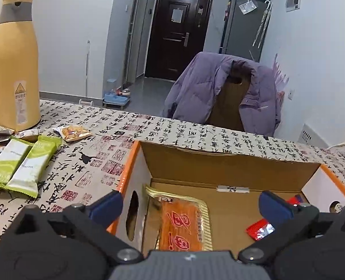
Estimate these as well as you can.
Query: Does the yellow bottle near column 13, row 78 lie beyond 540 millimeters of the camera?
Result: No
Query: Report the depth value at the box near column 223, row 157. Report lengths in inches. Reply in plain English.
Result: Along the camera's viewing axis, the box near column 223, row 157 is 12.5 inches out.
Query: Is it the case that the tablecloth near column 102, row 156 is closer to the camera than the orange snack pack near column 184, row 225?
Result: No
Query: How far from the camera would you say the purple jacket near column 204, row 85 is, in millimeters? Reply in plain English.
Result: The purple jacket near column 204, row 85 lies at roughly 1057 millimeters from the camera.
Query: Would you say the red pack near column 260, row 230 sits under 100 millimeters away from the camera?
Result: No
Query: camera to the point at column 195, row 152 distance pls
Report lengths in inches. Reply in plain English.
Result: The range from the camera to the point at column 195, row 152 is 12.3 inches.
